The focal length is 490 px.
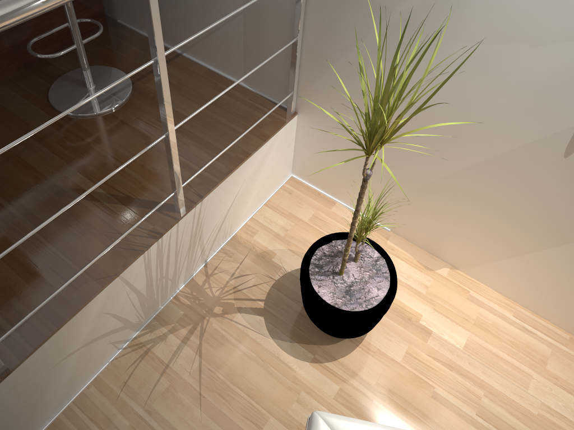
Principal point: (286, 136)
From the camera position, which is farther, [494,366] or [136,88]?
[136,88]

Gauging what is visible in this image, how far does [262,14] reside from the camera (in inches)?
85.2

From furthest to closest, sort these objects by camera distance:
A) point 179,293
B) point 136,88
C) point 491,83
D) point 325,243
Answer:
point 136,88
point 179,293
point 325,243
point 491,83

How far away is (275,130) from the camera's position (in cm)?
228

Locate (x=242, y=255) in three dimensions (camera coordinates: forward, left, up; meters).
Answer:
(2.31, 0.21, -0.56)

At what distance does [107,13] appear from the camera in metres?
2.90

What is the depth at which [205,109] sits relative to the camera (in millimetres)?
2362

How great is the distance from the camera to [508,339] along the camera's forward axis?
2.10m

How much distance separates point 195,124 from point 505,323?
1639 mm

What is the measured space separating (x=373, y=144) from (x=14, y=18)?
36.3 inches

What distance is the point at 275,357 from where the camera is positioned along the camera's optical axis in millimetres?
1982

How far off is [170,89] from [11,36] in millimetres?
794

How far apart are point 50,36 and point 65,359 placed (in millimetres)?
1620

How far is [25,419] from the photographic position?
1638 millimetres

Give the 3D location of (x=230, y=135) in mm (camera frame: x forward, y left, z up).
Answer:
(2241, 260, 4)

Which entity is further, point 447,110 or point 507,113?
point 447,110

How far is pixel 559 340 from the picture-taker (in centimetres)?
211

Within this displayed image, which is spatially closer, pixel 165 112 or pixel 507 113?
pixel 165 112

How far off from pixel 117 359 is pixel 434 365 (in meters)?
1.27

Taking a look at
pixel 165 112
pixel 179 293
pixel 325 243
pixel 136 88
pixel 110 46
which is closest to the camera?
pixel 165 112

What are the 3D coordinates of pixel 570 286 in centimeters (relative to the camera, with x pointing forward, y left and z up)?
(199, -115, -61)

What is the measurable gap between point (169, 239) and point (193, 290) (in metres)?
0.39

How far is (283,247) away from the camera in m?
2.36
